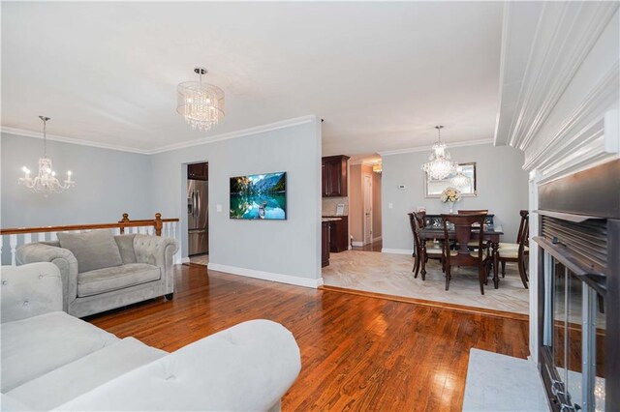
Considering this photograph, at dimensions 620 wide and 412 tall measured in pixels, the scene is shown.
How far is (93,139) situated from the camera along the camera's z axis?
17.9 ft

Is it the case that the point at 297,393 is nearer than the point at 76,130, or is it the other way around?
the point at 297,393

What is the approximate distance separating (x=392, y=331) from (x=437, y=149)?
3.43 metres

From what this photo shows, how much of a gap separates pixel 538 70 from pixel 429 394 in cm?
182

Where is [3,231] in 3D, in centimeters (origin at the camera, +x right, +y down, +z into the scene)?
(-351, 29, 330)

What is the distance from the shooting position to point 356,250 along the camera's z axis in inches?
293

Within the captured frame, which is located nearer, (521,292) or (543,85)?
(543,85)

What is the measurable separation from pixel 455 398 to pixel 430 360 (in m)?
0.43

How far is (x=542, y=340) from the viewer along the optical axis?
1805mm

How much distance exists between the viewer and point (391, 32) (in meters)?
2.14

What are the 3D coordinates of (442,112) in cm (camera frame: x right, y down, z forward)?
(185, -130, 402)

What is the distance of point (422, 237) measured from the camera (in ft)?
14.1

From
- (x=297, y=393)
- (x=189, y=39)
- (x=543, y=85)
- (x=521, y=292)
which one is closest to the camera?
(x=543, y=85)

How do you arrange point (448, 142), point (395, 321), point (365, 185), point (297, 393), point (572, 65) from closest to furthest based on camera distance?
point (572, 65) < point (297, 393) < point (395, 321) < point (448, 142) < point (365, 185)

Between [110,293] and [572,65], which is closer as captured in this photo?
[572,65]

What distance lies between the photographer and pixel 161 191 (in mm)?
6336

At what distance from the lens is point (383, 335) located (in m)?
2.58

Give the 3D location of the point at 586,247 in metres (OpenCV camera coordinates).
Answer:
(0.90, 0.13, 0.94)

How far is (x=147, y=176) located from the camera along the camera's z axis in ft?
21.5

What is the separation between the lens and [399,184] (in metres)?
6.74

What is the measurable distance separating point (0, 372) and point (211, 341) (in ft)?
3.83

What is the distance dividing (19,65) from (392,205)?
638 centimetres

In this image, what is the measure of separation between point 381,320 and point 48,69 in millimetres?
3988
